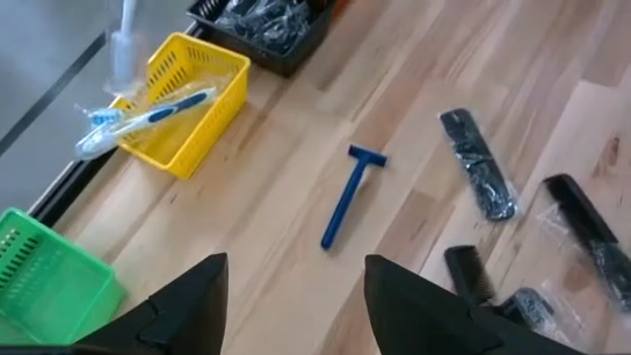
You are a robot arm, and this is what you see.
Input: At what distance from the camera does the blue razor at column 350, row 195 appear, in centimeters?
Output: about 37.0 cm
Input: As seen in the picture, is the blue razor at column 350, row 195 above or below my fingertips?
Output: above
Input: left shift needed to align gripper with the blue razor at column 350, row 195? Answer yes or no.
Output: no
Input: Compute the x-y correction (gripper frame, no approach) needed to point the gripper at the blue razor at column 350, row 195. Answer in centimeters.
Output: 7.6 cm to the right, 5.5 cm down
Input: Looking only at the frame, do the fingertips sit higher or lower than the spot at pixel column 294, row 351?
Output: higher
